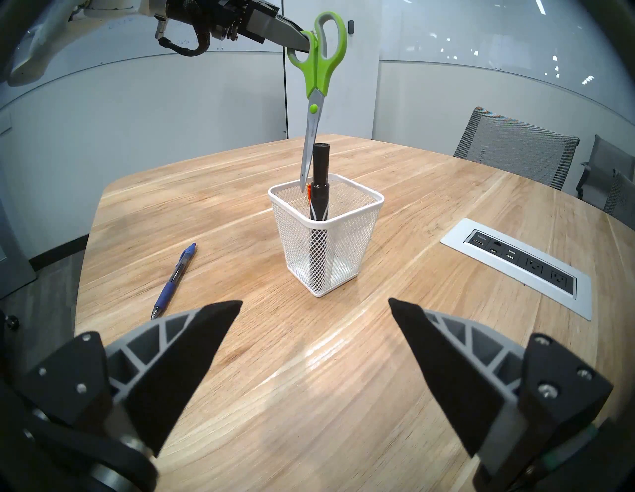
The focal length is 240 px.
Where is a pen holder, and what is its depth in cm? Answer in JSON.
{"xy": [325, 252], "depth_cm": 23.1}
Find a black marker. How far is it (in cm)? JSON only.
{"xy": [318, 202], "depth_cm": 22.3}
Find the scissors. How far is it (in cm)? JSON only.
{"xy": [318, 67], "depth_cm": 24.4}
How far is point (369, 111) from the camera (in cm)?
262.0
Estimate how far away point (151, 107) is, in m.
1.506
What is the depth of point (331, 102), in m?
2.242
